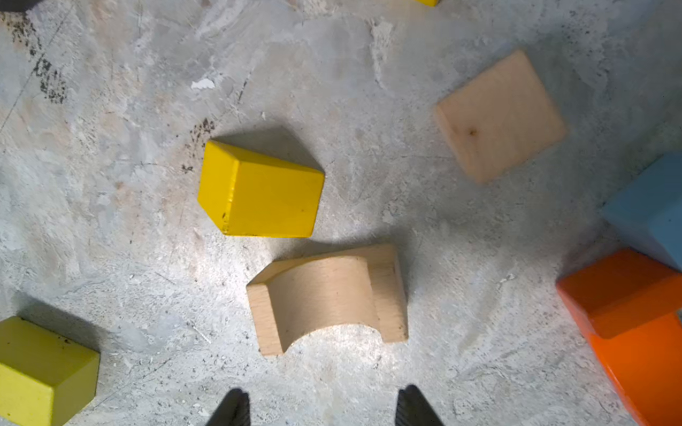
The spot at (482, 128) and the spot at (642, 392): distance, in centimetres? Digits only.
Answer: 11.2
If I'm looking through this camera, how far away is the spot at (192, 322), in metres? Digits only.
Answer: 0.180
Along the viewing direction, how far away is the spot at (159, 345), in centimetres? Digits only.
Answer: 18.5
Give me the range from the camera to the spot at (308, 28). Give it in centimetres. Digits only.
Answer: 14.8
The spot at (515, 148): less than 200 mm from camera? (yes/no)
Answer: Yes.
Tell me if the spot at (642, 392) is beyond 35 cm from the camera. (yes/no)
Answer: No.
